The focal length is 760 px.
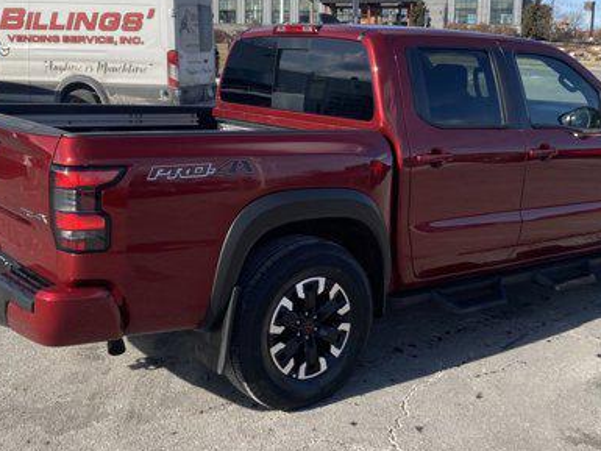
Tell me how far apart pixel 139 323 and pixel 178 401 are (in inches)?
29.1

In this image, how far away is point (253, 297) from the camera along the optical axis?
3404 mm

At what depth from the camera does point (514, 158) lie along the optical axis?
4.32 m

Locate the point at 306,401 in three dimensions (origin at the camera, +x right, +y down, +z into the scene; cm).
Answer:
(3, 85, 372)

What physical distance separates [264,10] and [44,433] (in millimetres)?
74245

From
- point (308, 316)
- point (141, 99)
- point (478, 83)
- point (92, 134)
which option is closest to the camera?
point (92, 134)

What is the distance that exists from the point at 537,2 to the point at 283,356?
5038 centimetres

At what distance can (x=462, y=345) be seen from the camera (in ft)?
15.0

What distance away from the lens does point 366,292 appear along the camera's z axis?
3788 millimetres

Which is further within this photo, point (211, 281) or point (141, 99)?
point (141, 99)

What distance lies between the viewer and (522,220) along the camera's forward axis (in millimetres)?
4481

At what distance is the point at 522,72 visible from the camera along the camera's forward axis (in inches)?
178

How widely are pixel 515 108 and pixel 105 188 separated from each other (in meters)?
2.55

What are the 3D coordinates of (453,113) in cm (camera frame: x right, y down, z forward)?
(83, -61, 411)

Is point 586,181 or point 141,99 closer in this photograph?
point 586,181

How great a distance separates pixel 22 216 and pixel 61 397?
101cm

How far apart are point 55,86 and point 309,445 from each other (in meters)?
10.9

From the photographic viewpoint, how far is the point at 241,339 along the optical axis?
11.2ft

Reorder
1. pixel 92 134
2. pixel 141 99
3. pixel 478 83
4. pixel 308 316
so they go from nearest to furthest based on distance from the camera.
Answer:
pixel 92 134
pixel 308 316
pixel 478 83
pixel 141 99

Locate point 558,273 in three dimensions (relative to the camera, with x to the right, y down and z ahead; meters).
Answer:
(1.67, 0.31, 4.96)

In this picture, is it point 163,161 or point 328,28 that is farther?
point 328,28

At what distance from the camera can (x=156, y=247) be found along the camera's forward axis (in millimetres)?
3092

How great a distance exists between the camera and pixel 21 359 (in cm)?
415
